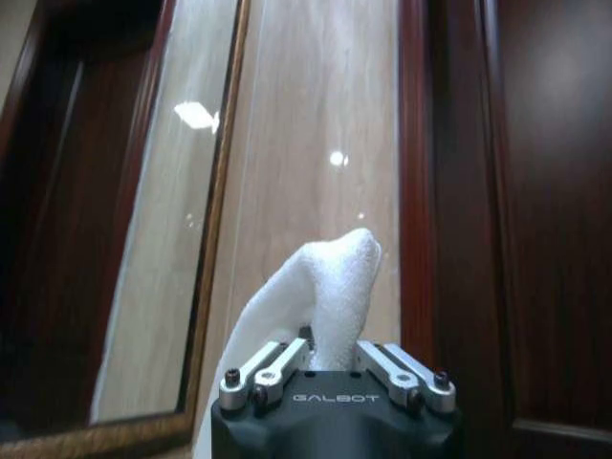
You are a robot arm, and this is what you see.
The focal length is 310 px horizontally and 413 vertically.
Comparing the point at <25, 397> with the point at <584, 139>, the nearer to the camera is the point at <584, 139>.
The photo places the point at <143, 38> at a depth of 1278 mm.
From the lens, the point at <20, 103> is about 1255 mm away.
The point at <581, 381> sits 573 mm from the camera.
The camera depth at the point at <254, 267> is 747 mm.
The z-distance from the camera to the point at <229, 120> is 720 mm.
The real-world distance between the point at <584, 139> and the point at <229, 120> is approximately 777 mm.
